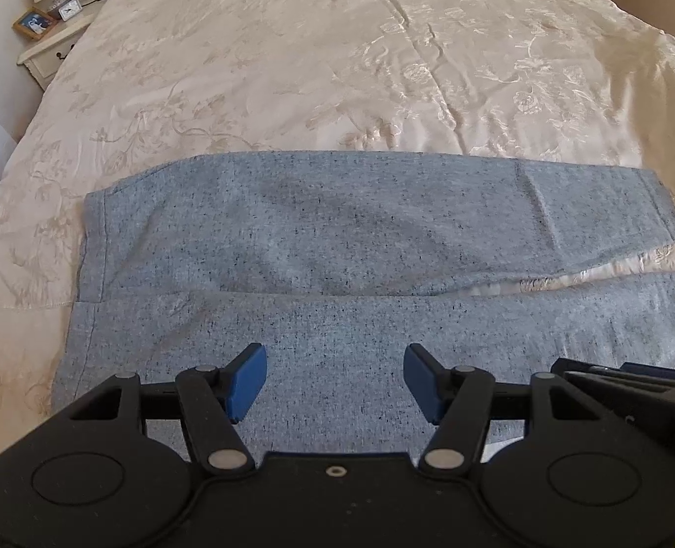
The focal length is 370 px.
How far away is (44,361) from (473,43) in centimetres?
91.2

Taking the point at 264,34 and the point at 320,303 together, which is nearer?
the point at 320,303

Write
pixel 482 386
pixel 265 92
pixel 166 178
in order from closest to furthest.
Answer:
pixel 482 386
pixel 166 178
pixel 265 92

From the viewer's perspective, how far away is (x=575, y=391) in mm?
80

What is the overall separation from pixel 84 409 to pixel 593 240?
1.709 feet

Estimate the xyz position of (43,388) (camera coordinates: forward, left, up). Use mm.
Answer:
(358, 393, -155)

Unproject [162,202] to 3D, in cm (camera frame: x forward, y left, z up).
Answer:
(43.1, 22.5, 9.2)

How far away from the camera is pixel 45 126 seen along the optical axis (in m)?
0.584

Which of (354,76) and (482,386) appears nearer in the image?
(482,386)

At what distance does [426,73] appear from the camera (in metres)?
0.550

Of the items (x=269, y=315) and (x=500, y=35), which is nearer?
(x=269, y=315)

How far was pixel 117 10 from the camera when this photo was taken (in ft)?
2.839

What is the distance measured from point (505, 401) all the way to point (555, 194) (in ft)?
1.473

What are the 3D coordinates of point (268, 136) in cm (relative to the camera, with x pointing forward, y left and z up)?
(49.8, 9.9, 19.7)

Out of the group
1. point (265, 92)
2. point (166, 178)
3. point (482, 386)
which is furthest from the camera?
point (265, 92)

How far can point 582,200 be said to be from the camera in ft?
1.412

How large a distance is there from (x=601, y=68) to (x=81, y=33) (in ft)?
6.117

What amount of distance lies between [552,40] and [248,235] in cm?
77.6

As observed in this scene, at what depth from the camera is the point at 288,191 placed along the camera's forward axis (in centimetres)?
44.3

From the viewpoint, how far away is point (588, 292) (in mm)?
352

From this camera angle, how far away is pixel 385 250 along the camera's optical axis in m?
0.407

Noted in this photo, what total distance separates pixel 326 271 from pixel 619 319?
0.363m

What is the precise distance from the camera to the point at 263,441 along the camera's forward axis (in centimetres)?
31.7
